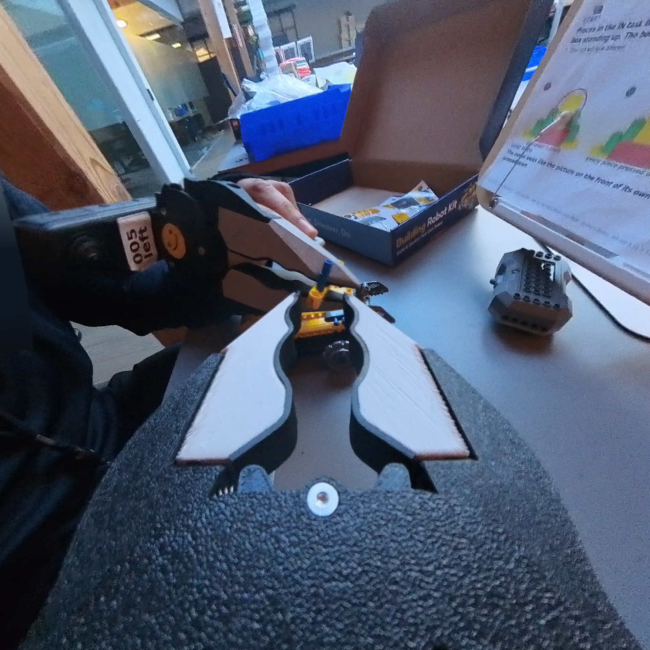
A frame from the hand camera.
(1) Are the camera and point [457, 244] less than 30cm apart? Answer yes or no.
Solution: no
(2) Are the camera and point [6, 21] less than 50cm apart? Answer yes or no.
Solution: no
(3) Are the camera and point [592, 88] less than 50cm apart? Answer yes or no.
Solution: yes
(4) Are the camera and point [104, 317] less than 20cm apart? Answer yes or no.
Solution: no
(5) Are the camera and point [163, 65] less than 900cm apart? Answer yes or no.
Solution: yes
(6) Are the camera and point [127, 264] less than 37cm apart? Answer yes or no.
Solution: yes
(7) Tell me the distance from the camera to point [513, 152].
Solution: 31.9cm
(8) how far is point [127, 264] from point [592, 88] in real life
Solution: 42.4cm
